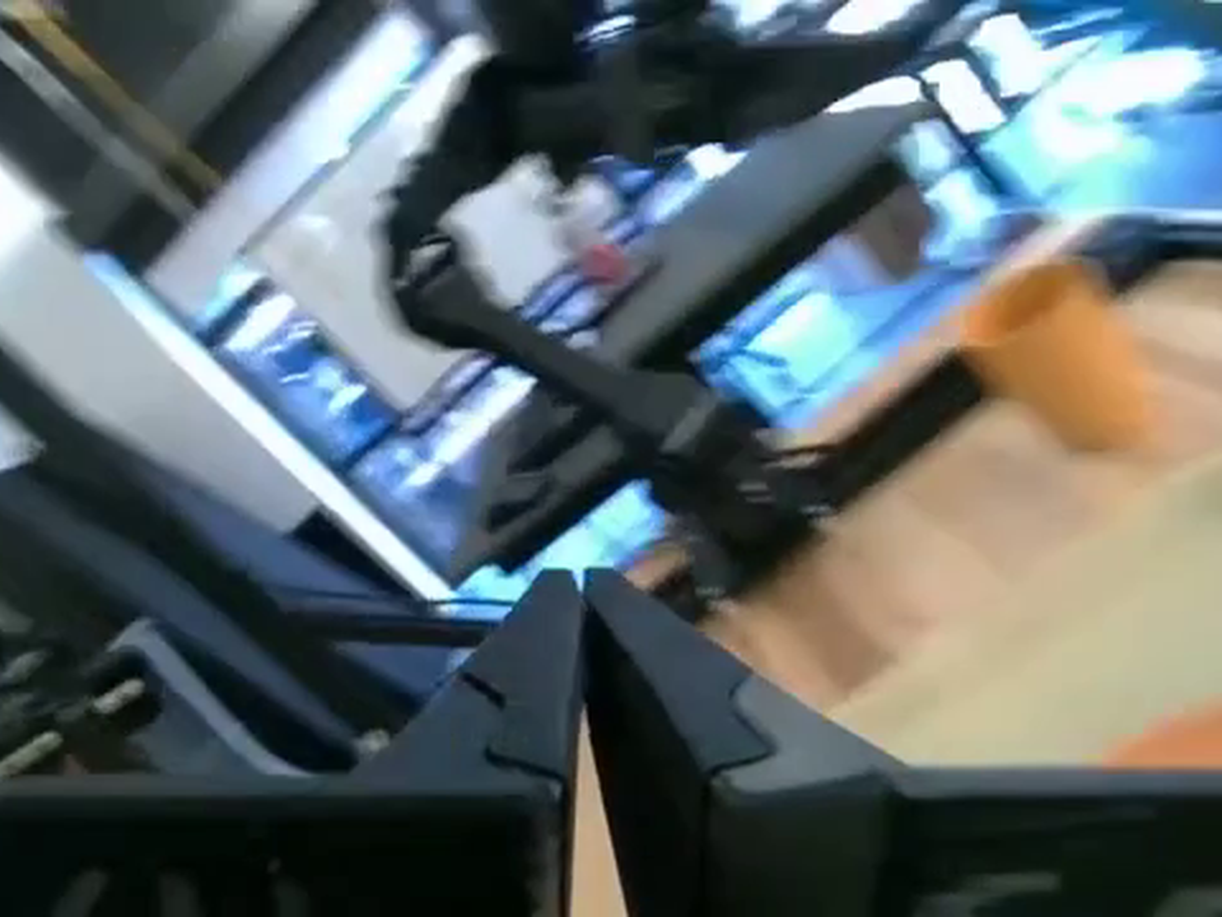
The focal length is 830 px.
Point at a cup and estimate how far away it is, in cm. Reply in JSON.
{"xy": [1047, 347], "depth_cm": 49.2}
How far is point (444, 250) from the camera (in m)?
0.722
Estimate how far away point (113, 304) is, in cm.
341.3
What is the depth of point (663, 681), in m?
0.073
